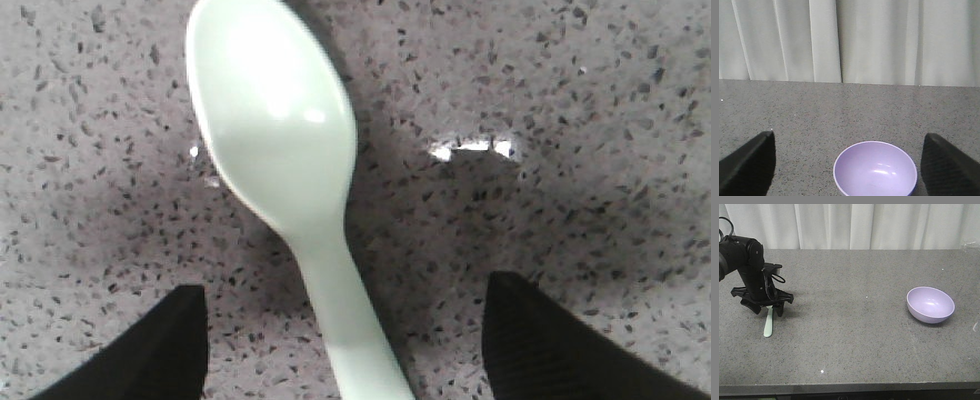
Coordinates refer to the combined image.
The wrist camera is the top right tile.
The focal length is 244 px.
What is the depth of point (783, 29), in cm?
75.6
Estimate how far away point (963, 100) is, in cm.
69.3
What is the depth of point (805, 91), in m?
0.775
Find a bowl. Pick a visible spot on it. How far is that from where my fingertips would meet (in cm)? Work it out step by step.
Where the fingertips would meet: pixel (850, 149), depth ≈ 12.0 cm
Bowl: pixel (875, 177), depth ≈ 43.4 cm
Ahead = object depth - fingertip depth = 43.4 - 12.0 = 31.4 cm
Right of the fingertips ≈ 4.4 cm
Down from the fingertips ≈ 12.7 cm
Straight-line distance = √(ahead² + right² + down²) = √(31.4² + 4.4² + 12.7²) = 34.2 cm
